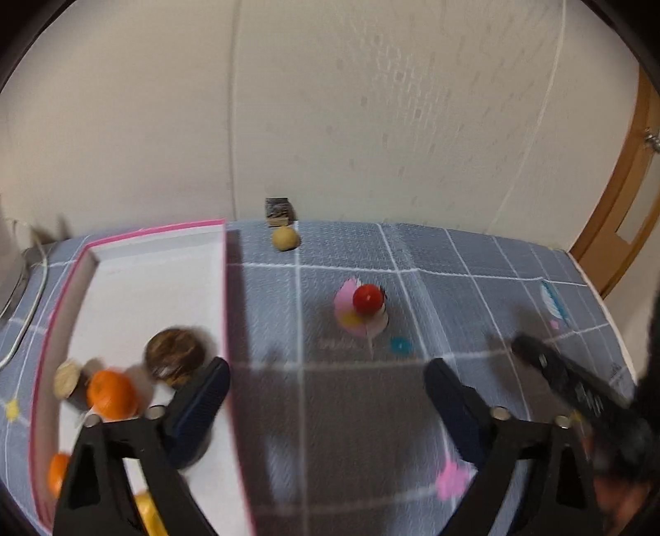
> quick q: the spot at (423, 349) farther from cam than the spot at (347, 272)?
No.
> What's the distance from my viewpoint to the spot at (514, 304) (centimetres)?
25.8 cm.
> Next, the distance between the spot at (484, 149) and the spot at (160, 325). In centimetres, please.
41.8 cm.
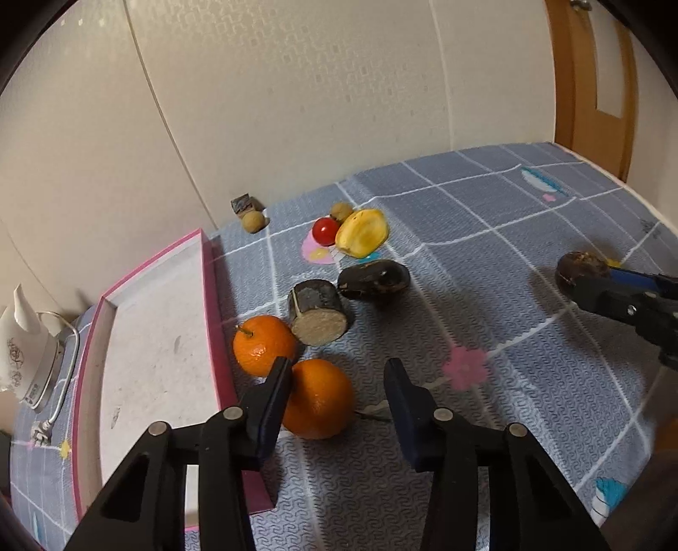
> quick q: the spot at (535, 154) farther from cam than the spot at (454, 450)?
Yes.
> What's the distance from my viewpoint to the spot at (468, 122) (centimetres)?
32.6 cm.
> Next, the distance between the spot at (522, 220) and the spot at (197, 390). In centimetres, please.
33.3 cm.
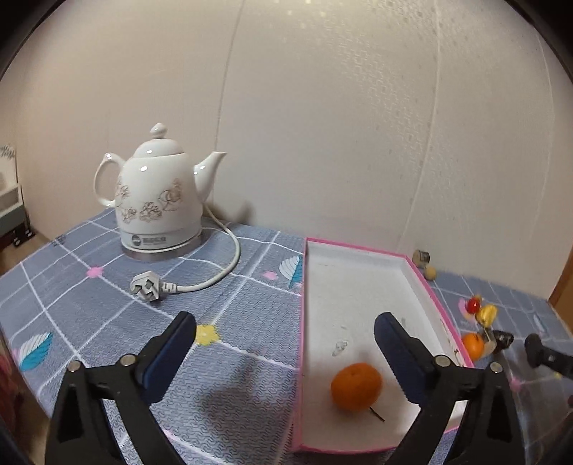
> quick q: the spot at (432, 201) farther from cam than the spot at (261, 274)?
Yes.
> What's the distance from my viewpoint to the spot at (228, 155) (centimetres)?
39.6 cm.
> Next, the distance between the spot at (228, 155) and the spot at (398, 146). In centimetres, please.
32.1 cm.
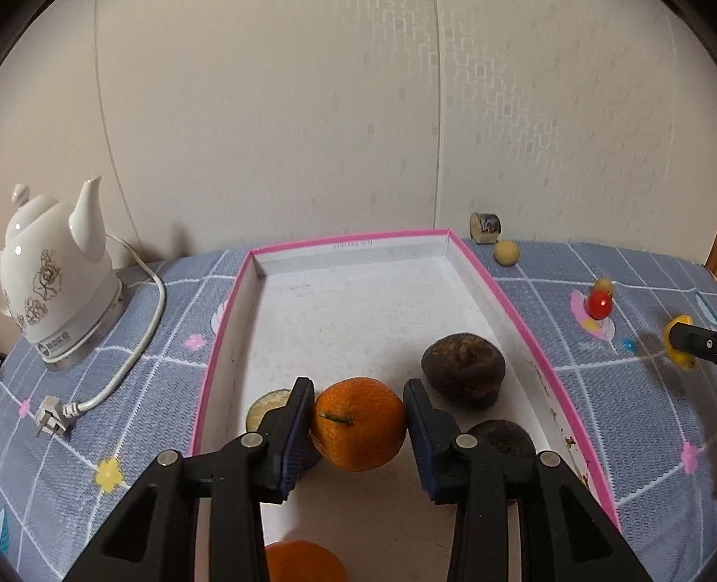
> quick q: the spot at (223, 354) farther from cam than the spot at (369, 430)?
Yes.
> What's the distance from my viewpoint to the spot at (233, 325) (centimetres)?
18.8 cm.
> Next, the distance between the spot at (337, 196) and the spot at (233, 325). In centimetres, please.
17.6 cm.
